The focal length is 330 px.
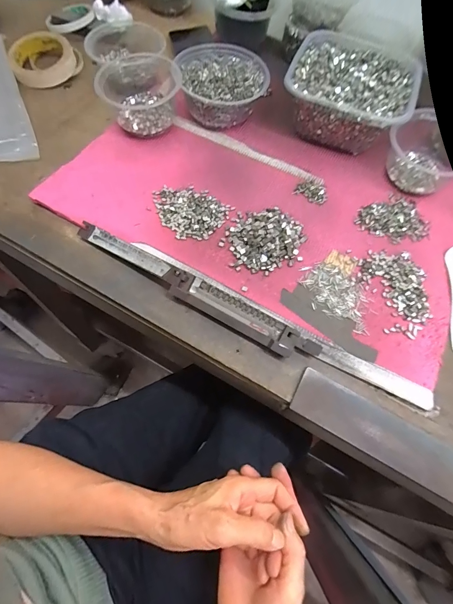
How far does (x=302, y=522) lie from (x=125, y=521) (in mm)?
158

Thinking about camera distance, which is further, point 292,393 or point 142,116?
point 142,116

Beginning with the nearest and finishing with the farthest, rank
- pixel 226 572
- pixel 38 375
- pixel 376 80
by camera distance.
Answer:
pixel 226 572
pixel 376 80
pixel 38 375

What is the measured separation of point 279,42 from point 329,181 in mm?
316

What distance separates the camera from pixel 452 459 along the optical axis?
32.2cm

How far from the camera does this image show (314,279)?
0.393 meters

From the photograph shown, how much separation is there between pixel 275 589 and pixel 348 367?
20.7 centimetres

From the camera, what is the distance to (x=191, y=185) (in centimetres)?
43.7

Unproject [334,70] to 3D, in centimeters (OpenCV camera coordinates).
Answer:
(15.8, -33.9, 47.9)

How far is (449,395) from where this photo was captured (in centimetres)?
35.4

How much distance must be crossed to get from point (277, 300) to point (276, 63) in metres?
0.487

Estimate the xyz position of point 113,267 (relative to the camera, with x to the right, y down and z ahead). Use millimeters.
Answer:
(-135, -42, 392)

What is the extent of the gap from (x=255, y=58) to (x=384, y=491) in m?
0.774

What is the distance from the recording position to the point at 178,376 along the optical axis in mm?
579

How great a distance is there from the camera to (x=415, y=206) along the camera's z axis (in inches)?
17.51

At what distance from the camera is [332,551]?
562 millimetres

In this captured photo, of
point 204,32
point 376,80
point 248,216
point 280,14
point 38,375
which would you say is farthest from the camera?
point 38,375

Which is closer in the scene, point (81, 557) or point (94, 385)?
point (81, 557)

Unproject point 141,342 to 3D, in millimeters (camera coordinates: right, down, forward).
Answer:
(-240, 114, 921)

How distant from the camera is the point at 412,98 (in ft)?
1.441

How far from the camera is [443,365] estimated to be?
364 millimetres

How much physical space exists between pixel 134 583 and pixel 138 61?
66.1cm

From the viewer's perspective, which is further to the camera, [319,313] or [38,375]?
[38,375]
